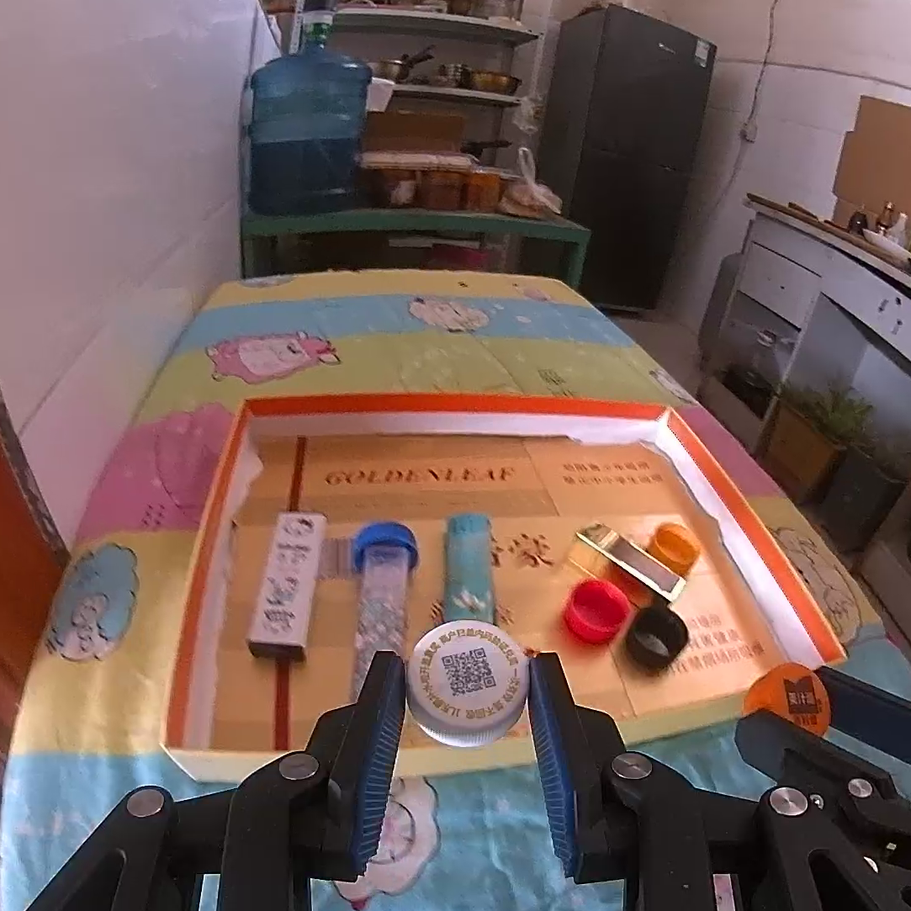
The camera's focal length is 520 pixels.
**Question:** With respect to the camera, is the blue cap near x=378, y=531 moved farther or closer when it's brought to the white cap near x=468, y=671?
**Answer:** Closer

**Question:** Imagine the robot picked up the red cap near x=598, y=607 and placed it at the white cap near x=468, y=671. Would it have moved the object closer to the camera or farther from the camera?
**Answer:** Closer

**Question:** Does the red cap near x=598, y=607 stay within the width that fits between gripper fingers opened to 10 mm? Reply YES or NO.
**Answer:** NO

